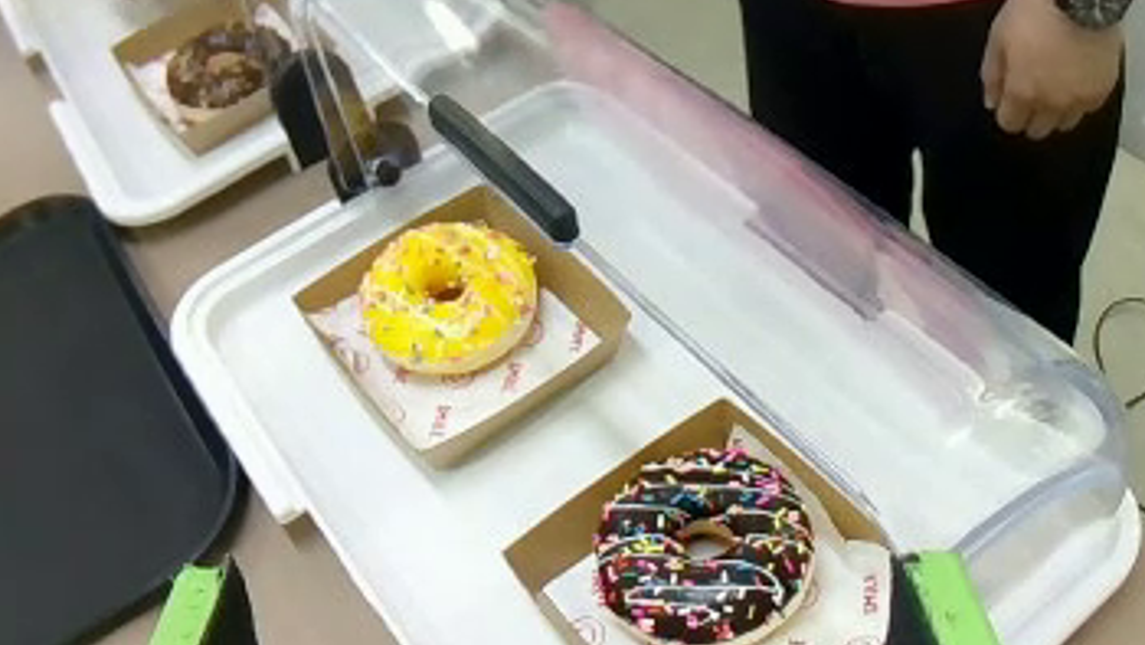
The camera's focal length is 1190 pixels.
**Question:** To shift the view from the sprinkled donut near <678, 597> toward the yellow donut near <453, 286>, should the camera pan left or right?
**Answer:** Left.

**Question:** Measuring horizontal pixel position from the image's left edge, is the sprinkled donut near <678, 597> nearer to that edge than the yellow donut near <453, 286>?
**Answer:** No.

